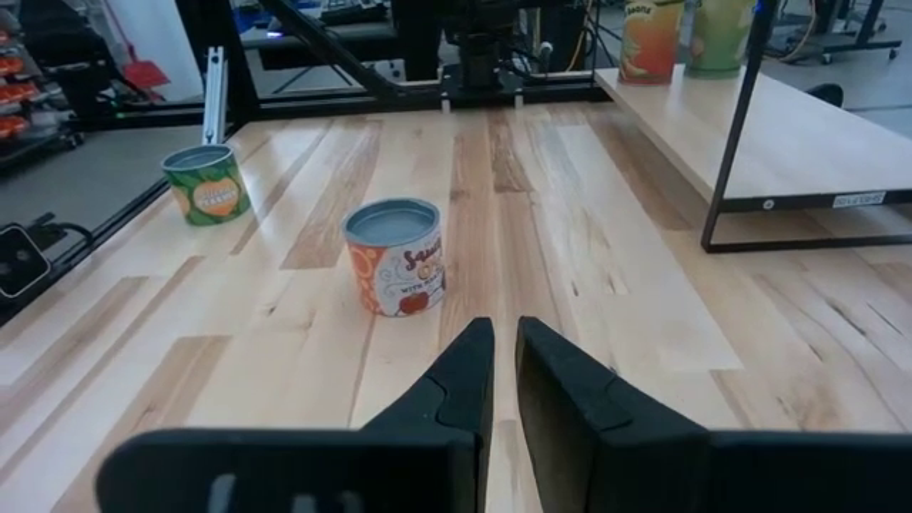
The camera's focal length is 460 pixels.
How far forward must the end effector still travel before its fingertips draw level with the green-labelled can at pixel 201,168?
About 34.1 cm, forward only.
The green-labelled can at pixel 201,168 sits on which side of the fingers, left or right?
Hmm, left.
